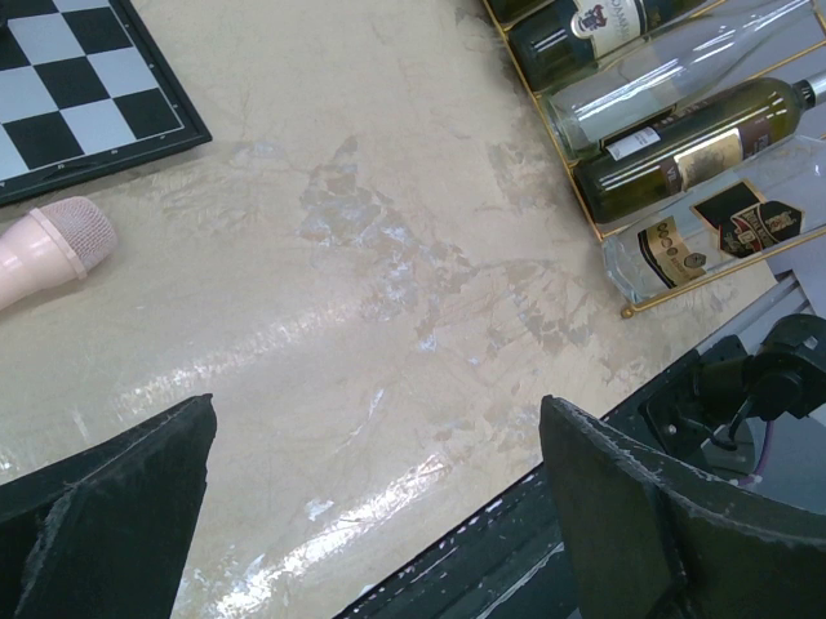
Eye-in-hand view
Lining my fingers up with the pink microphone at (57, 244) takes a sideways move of 19.8 cm to the left.
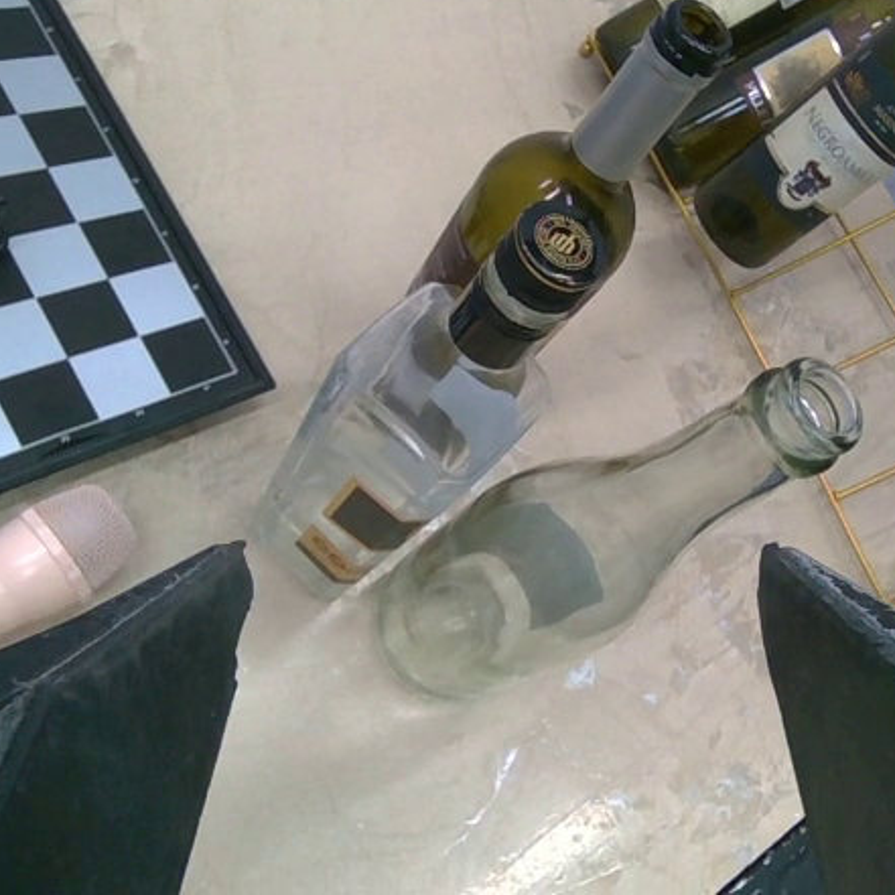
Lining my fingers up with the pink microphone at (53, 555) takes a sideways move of 19.9 cm to the left.
